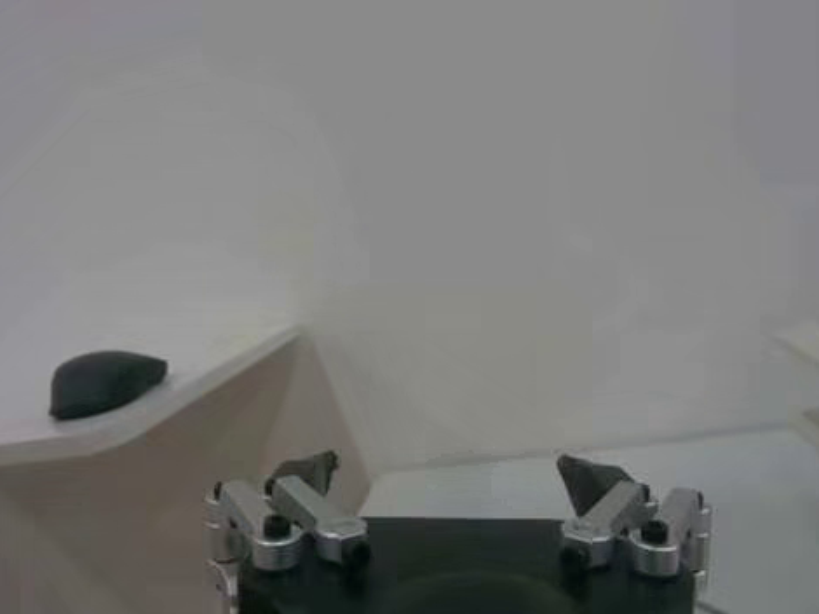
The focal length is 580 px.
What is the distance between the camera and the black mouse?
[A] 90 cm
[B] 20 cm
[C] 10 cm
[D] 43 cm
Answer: D
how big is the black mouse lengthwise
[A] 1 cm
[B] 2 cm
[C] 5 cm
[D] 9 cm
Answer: D
